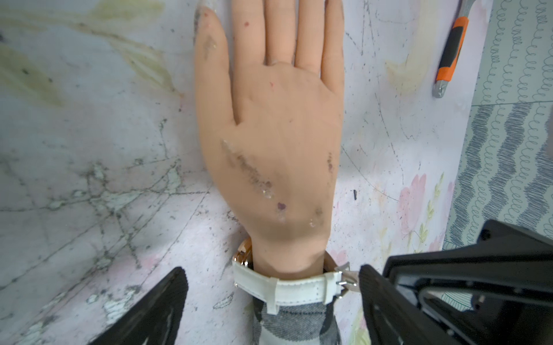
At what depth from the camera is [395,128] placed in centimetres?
24.7

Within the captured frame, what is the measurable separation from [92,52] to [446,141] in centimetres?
50.4

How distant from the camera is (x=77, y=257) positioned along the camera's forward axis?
0.09 meters

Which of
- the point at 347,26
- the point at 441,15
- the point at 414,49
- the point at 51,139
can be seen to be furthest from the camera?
the point at 441,15

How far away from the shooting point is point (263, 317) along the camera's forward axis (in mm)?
129

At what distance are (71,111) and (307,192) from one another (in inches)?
4.45

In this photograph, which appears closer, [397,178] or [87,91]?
[87,91]

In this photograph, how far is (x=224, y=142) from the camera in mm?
95

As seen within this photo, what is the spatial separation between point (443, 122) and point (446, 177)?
133 millimetres

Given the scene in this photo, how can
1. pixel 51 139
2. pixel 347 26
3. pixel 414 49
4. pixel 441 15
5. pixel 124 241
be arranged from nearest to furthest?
pixel 51 139 < pixel 124 241 < pixel 347 26 < pixel 414 49 < pixel 441 15

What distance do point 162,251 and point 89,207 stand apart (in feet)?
0.13

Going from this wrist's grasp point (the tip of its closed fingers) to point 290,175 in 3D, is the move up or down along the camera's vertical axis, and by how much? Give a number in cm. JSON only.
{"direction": "up", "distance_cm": 4.7}

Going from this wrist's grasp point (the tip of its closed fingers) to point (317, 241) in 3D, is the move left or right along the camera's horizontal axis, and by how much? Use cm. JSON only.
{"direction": "right", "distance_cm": 2.6}

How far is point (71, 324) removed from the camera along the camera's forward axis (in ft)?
0.30

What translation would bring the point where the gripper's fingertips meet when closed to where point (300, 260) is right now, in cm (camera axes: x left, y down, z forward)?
(-1.6, 0.0, 1.9)

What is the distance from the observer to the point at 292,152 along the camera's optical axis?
10.6cm

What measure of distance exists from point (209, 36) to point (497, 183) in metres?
0.70

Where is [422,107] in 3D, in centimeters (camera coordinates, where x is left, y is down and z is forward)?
(-22.0, -8.4, 28.4)

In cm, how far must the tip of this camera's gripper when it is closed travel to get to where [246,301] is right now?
7.7

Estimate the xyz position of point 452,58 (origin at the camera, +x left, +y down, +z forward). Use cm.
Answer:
(-26.3, -15.1, 28.3)

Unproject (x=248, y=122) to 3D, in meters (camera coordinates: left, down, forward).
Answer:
(0.013, -0.022, 0.100)

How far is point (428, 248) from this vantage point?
420 millimetres

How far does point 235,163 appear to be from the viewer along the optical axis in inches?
3.80

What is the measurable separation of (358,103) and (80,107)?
0.20m

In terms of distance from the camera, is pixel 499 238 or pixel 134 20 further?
pixel 499 238

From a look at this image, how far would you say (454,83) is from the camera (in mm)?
346
